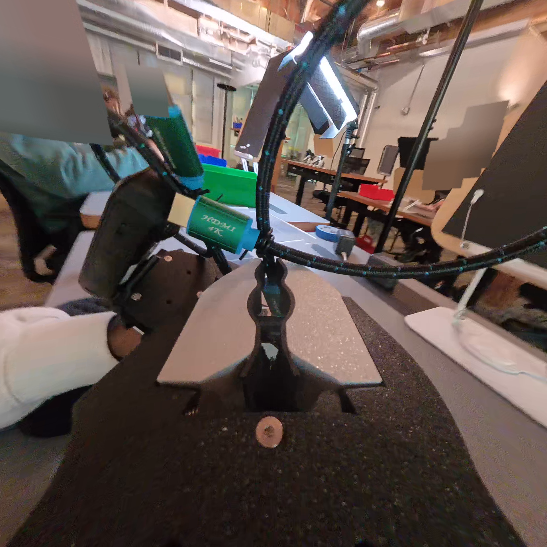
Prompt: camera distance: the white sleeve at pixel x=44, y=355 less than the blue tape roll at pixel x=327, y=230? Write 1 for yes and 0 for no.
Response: 1

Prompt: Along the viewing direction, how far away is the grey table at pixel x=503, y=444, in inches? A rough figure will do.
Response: The camera is 10 in from the grey table at pixel x=503, y=444.

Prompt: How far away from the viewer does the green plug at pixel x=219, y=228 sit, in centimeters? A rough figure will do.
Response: Estimated at 10 cm.

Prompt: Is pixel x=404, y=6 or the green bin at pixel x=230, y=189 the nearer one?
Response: The closer one is the green bin at pixel x=230, y=189.

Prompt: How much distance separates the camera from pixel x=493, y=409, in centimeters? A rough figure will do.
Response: About 29 cm from the camera.

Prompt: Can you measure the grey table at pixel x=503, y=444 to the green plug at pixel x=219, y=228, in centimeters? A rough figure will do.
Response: The distance is about 38 cm.

